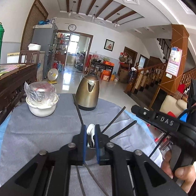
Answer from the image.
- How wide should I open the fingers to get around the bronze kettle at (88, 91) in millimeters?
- 138 mm
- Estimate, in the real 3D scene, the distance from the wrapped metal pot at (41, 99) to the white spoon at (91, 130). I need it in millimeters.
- Approximately 344 mm.
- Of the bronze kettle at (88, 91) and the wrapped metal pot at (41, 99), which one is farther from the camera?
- The bronze kettle, I'd say.
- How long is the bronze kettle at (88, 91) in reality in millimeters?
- Probably 242 mm.
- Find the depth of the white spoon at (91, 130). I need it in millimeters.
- Roughly 125 mm from the viewpoint.
